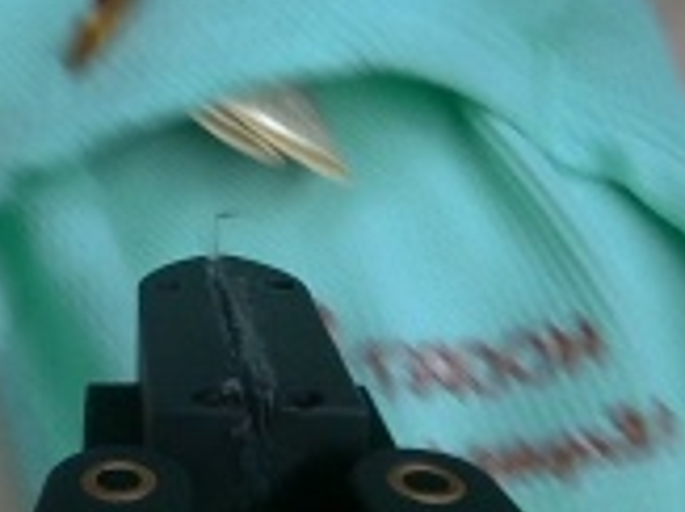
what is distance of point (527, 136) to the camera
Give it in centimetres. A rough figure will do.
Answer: 18 centimetres
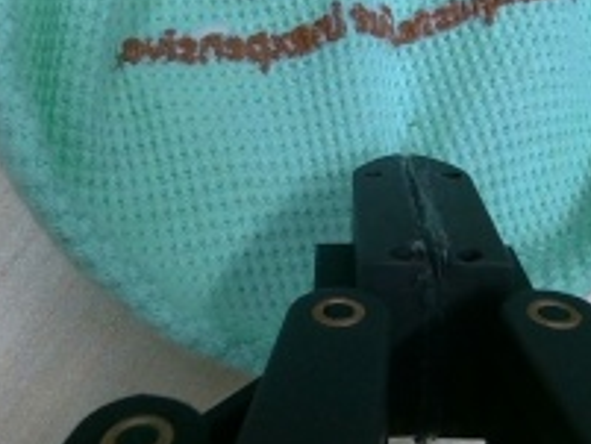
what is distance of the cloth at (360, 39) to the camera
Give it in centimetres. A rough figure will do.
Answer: 10 centimetres
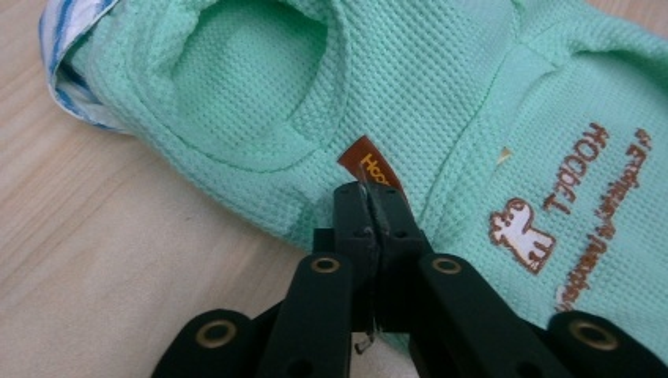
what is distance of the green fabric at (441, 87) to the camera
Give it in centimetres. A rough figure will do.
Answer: 12 centimetres
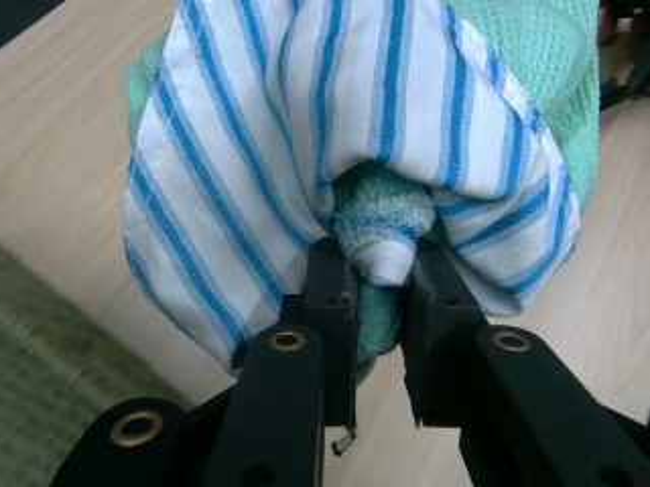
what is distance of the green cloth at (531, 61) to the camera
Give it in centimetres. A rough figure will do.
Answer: 9 centimetres
